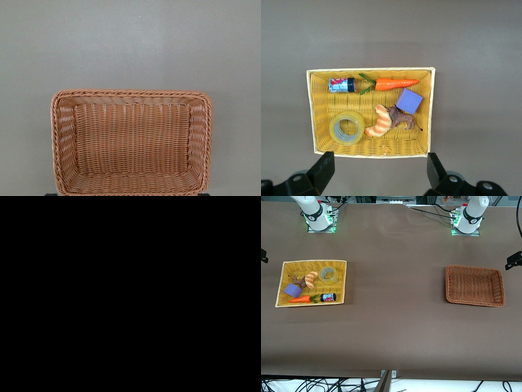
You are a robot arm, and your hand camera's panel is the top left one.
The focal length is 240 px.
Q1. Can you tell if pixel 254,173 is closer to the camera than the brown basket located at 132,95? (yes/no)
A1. no

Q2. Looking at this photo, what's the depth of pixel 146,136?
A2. 562 mm

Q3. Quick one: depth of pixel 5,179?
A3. 577 mm

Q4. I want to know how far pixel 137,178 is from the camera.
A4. 557 mm

